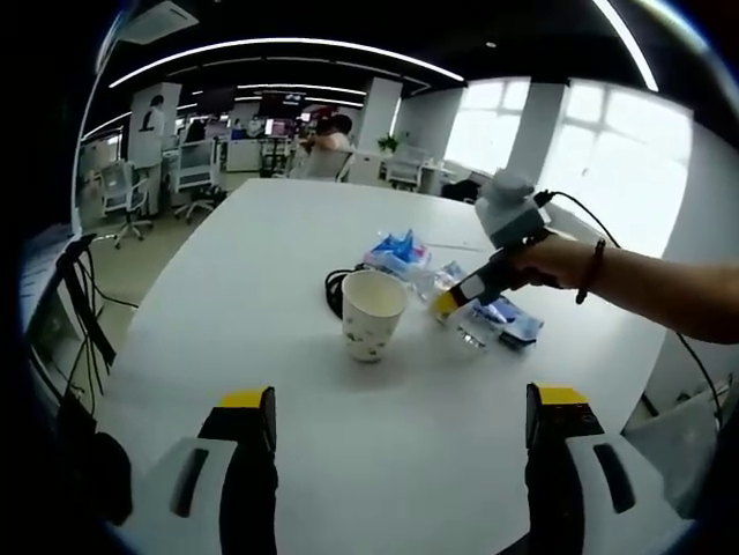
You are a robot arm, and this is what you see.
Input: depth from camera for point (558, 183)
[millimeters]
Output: 2192 millimeters
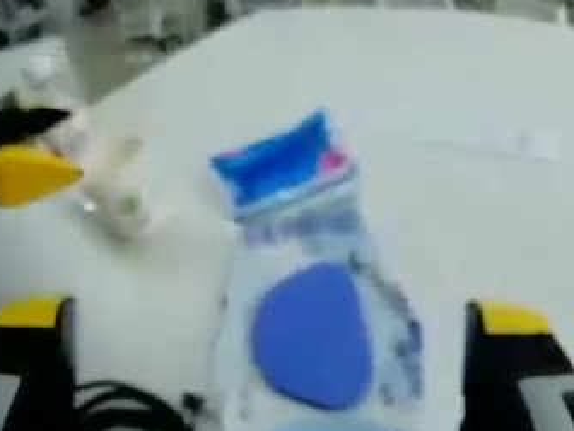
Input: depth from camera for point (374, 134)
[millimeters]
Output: 397 millimeters
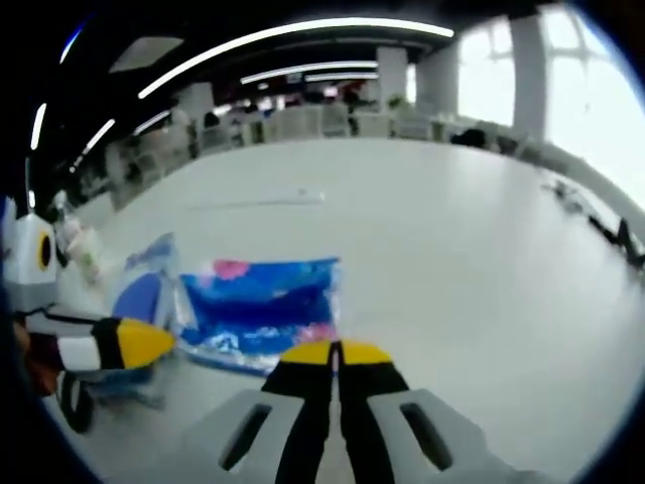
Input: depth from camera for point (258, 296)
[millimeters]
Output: 143 millimeters
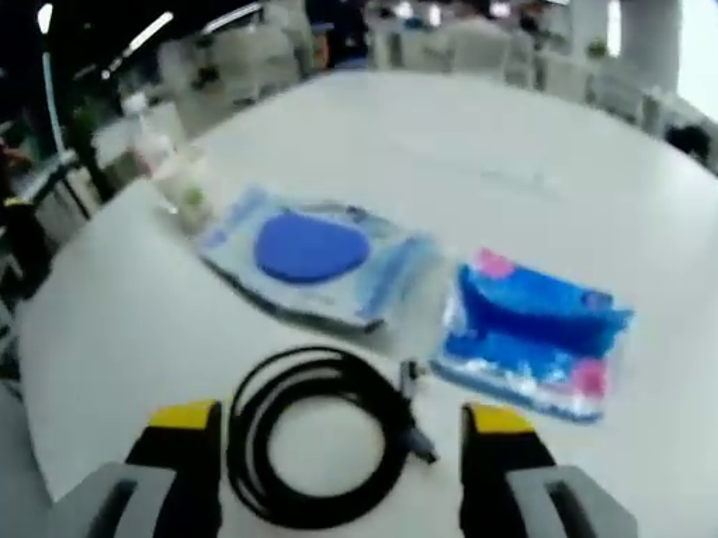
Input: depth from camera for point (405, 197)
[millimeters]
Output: 307 millimeters
